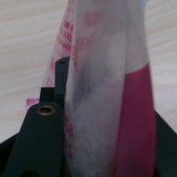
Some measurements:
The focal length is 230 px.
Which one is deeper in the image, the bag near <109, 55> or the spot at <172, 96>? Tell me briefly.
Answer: I'd go with the spot at <172, 96>.
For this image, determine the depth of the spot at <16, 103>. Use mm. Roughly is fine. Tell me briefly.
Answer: The spot at <16, 103> sits about 193 millimetres away.
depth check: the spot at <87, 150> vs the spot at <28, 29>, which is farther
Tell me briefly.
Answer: The spot at <28, 29> is further away.
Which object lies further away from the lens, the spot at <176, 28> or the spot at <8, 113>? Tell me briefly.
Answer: That would be the spot at <176, 28>.
